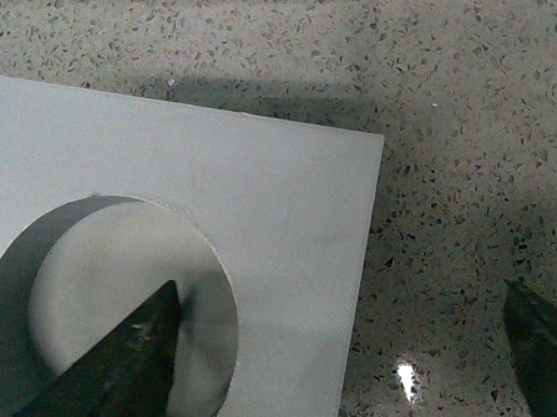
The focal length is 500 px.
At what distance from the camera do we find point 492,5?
0.165 m

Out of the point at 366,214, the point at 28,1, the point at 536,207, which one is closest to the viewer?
the point at 366,214

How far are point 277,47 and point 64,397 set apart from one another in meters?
0.136

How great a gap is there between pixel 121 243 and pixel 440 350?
0.109m

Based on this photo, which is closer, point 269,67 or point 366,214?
point 366,214

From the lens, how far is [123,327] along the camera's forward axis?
8.4 centimetres

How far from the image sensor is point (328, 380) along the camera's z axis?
0.089 meters

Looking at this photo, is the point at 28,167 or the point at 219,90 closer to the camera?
the point at 28,167

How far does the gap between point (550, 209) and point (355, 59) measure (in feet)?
0.269

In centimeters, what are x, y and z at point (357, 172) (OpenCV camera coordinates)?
(1.4, -0.7, 9.1)

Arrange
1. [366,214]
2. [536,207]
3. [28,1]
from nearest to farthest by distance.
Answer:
[366,214] → [536,207] → [28,1]

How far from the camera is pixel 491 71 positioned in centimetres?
16.4

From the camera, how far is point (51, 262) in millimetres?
106

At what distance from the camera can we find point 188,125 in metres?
0.097

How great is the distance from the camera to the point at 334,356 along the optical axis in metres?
0.090

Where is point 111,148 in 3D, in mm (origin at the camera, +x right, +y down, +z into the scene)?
(-33, -12, 99)

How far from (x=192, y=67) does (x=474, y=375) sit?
0.463 ft

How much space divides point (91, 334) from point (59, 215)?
0.084 ft

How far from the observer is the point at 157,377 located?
8.7 cm

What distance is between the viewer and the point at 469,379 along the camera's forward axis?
0.523 feet

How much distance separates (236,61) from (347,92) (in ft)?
0.135

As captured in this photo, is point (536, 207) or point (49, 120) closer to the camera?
point (49, 120)

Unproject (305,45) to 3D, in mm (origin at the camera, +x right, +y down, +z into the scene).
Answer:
(10, -58, 172)
